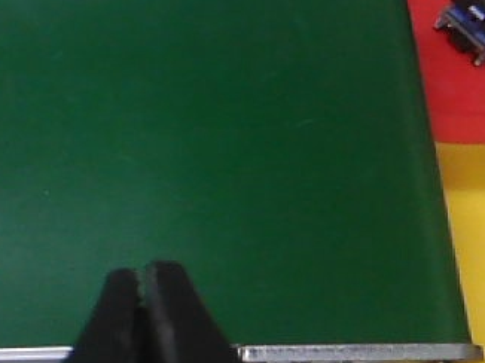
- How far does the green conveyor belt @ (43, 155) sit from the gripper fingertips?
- Measured at the fingertips, my distance to the green conveyor belt @ (43, 155) is 164 millimeters.
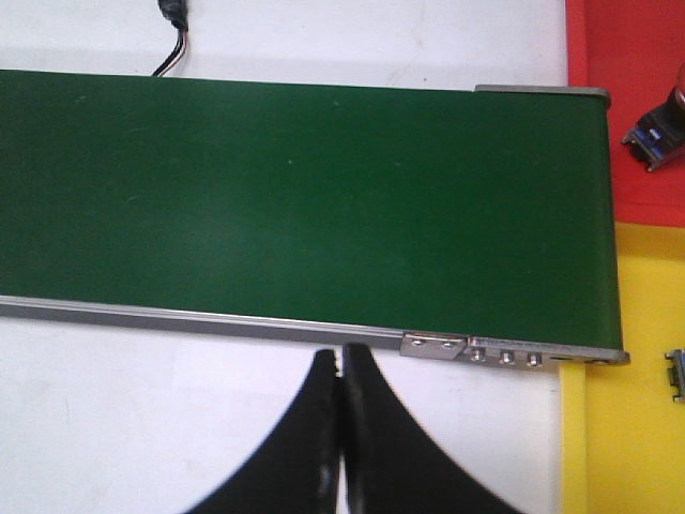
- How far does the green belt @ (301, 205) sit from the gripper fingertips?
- Measured at the fingertips, my distance to the green belt @ (301, 205) is 199 millimeters.
